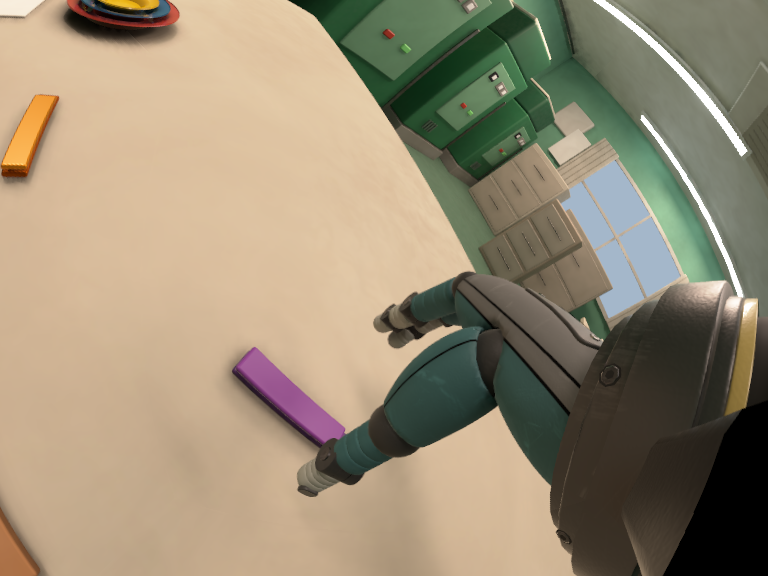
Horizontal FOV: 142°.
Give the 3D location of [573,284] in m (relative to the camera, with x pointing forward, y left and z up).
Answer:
(3.822, -2.674, 0.049)

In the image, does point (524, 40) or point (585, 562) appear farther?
point (524, 40)

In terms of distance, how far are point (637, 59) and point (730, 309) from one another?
501.1 centimetres

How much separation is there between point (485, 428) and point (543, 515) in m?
0.214

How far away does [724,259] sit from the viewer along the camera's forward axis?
273.4cm

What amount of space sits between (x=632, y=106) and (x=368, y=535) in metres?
6.180

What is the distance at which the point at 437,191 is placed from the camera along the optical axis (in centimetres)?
341.9

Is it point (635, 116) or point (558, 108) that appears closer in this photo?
point (635, 116)

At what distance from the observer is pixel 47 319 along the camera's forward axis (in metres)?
0.088

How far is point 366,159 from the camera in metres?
0.444

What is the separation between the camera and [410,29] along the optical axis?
6.000ft

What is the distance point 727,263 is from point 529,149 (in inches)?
146.58

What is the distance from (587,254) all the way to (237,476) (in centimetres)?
462.8

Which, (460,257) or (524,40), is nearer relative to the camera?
(460,257)

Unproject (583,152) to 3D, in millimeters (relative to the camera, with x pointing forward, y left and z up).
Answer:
(4295, -3493, 2372)

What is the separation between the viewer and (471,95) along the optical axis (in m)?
3.018

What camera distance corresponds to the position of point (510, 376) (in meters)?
0.064

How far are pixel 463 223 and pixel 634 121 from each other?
4.145 m

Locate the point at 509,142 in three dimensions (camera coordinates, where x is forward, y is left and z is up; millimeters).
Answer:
(4121, -1917, 2223)

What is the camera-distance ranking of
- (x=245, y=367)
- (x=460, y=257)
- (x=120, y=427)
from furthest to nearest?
(x=460, y=257) > (x=245, y=367) > (x=120, y=427)

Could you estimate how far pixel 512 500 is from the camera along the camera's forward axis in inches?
11.78

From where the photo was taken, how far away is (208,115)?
236 mm

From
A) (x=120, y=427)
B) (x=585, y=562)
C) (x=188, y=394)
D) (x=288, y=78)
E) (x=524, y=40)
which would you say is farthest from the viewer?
(x=524, y=40)
